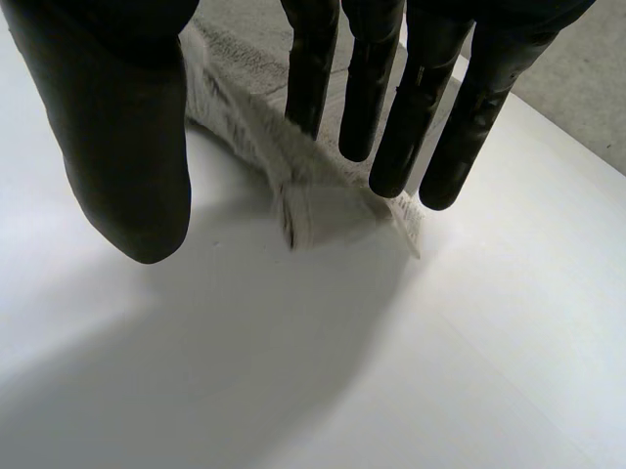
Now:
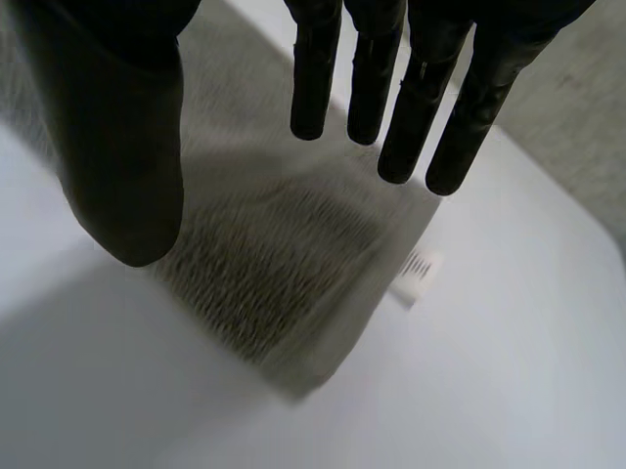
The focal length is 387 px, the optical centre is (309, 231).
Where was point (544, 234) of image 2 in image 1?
out of view
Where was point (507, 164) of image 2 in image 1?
[614, 195]
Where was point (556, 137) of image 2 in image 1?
out of view
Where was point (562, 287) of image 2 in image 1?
out of view
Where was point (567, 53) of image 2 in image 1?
out of view
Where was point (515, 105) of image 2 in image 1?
[618, 130]
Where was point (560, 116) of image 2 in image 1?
out of view
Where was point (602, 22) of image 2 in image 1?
out of view
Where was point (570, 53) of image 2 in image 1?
out of view
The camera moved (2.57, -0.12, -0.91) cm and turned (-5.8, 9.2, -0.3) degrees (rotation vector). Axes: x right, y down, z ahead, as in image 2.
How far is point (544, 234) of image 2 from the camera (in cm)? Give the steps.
In image 1: out of view, so can't triangulate
Estimated depth ≈ 46.9 cm
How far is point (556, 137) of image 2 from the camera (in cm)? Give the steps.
In image 1: out of view, so can't triangulate
Estimated depth ≈ 58.3 cm
